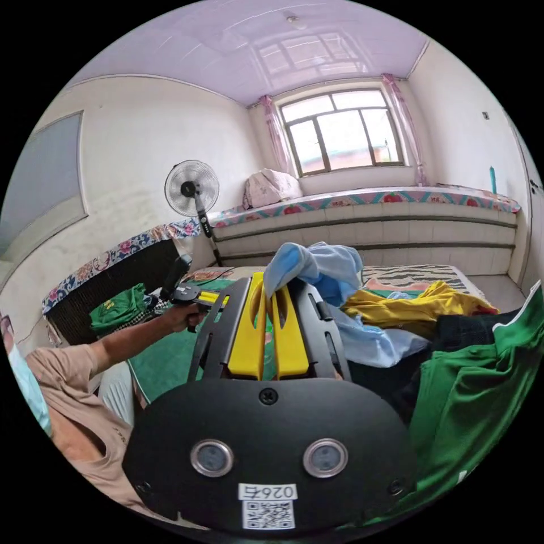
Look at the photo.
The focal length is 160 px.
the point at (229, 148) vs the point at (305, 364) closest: point at (305, 364)
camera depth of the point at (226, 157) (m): 2.4
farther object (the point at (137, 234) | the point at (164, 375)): point at (137, 234)
